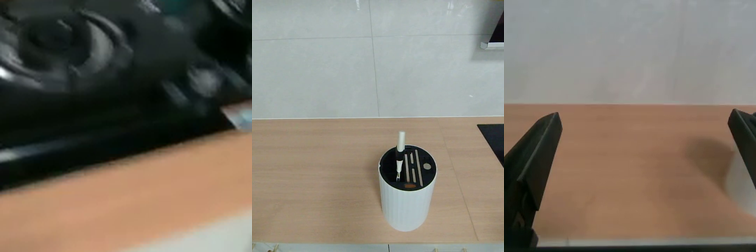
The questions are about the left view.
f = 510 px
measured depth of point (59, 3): 810 millimetres
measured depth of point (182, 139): 624 millimetres
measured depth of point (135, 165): 589 millimetres
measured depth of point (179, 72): 704 millimetres
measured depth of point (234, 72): 706 millimetres
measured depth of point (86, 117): 631 millimetres
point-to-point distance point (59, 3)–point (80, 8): 38 millimetres
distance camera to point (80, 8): 798 millimetres
